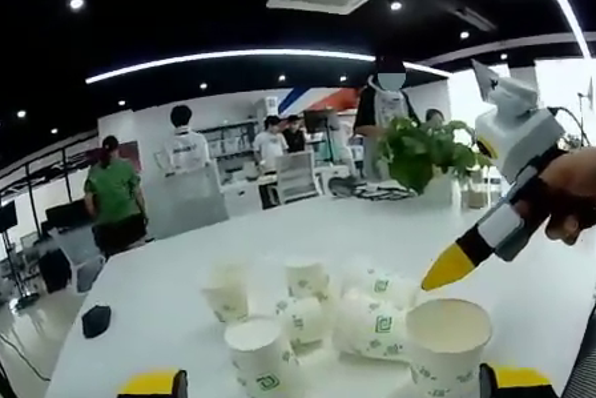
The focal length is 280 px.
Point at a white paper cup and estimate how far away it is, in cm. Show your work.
Location: (301, 316)
Endpoints: (296, 298), (311, 344)
Size in pixels = √((311 - 296)² + (344 - 298)²) = 48 px
Actual size ≈ 5.7 cm
Depth = focal length · actual size / size in pixels = 280 · 5.7 / 48 = 33.2 cm
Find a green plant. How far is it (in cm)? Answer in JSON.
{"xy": [419, 152], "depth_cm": 78.5}
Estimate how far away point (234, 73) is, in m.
4.522
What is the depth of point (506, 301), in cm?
33.6
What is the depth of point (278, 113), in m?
5.605
